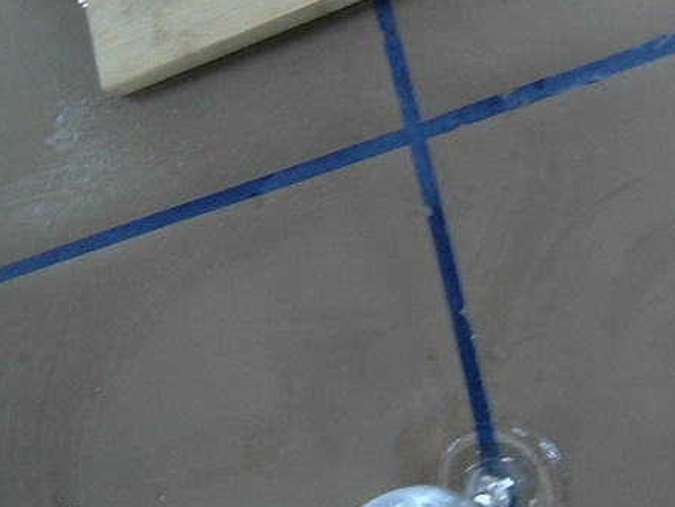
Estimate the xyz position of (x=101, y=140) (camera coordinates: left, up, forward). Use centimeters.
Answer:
(15.6, 7.5, 48.7)

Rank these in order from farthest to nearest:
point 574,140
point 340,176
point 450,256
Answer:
point 340,176 → point 450,256 → point 574,140

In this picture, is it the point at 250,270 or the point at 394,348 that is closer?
the point at 394,348

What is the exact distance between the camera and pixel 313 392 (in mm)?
421

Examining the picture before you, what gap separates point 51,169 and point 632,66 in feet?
1.243

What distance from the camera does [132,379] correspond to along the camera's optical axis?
1.550 feet

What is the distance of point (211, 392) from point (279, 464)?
0.063 m

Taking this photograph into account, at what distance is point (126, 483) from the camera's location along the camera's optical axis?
473 mm

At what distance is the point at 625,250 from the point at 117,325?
322 mm

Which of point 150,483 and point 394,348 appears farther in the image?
point 150,483

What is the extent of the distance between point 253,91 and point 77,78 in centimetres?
13.6

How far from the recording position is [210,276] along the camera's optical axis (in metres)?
0.451

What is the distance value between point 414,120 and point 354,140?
0.123 ft

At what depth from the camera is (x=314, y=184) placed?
0.424m

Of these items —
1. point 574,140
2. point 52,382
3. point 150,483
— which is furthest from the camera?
point 52,382

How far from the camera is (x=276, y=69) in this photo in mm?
436

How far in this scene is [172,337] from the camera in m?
0.461

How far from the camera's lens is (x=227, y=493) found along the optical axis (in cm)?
44.2

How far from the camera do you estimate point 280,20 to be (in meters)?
0.420

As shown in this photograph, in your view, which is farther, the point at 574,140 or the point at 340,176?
the point at 340,176

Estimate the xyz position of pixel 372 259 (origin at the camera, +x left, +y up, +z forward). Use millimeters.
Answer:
(-20, -4, 408)

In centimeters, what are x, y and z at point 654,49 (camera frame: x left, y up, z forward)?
(-16.0, 10.3, 35.1)

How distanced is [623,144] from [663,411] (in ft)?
0.449
